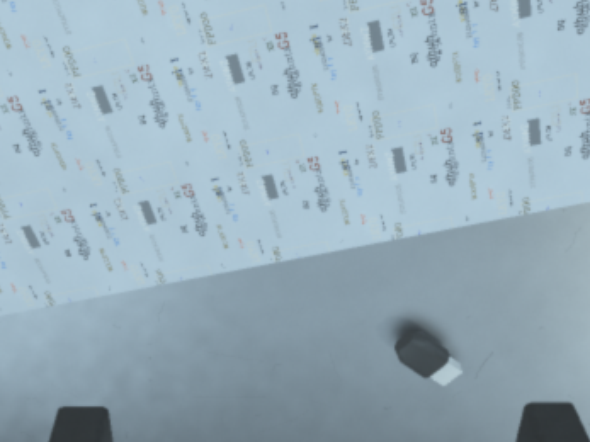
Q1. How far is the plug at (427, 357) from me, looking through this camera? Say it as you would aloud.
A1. Thirty-eight centimetres.

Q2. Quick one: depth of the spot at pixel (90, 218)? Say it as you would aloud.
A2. Thirty-four centimetres.

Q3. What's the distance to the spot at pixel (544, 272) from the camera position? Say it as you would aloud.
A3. Thirty-six centimetres.

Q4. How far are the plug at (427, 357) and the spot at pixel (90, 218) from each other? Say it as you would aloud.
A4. Seventeen centimetres.

